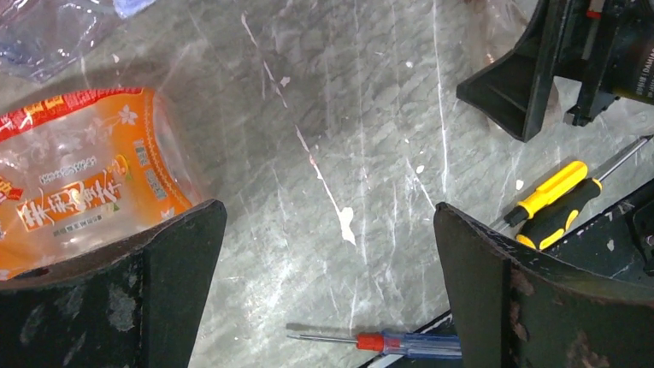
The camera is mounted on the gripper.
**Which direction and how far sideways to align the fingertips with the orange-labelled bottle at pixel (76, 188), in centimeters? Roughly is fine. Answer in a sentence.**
The off-center distance of the orange-labelled bottle at pixel (76, 188) from the gripper centerline is 17 centimeters left.

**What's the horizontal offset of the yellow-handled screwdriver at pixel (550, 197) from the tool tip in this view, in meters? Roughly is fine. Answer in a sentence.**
The horizontal offset in the image from the tool tip to the yellow-handled screwdriver at pixel (550, 197) is 0.20 meters right.

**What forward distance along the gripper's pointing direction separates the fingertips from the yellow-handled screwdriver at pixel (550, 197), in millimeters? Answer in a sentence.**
Measured along the approach axis, the fingertips are short of the yellow-handled screwdriver at pixel (550, 197) by 118 millimeters.

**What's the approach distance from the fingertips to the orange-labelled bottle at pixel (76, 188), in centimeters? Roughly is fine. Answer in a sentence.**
Only counting the approach direction, the orange-labelled bottle at pixel (76, 188) is forward of the fingertip plane by 5 centimeters.

